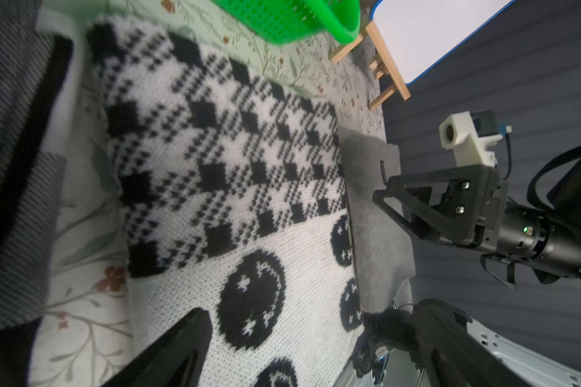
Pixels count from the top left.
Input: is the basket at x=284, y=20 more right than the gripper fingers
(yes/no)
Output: No.
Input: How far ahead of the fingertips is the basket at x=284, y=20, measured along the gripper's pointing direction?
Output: 209 mm.
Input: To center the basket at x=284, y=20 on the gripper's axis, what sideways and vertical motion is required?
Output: Left: 27 mm, then up: 134 mm.
